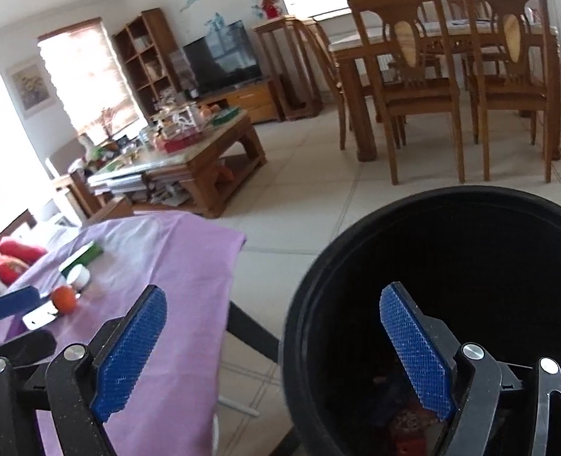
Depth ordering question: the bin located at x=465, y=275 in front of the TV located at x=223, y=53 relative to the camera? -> yes
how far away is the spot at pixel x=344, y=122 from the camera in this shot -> 210 centimetres
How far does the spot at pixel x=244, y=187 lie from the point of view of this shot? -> 221 centimetres
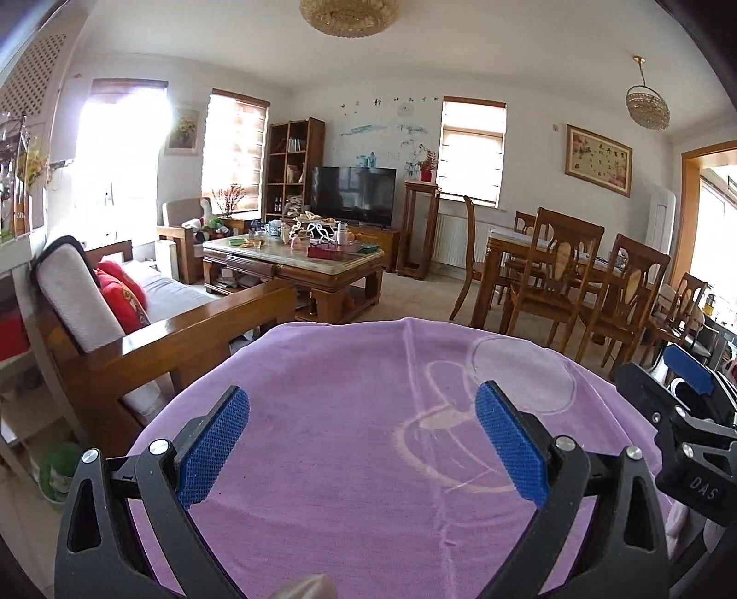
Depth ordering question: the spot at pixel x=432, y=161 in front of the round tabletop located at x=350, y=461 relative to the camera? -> no
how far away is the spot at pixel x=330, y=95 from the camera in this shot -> 346 centimetres
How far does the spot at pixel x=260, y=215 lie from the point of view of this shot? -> 397 centimetres
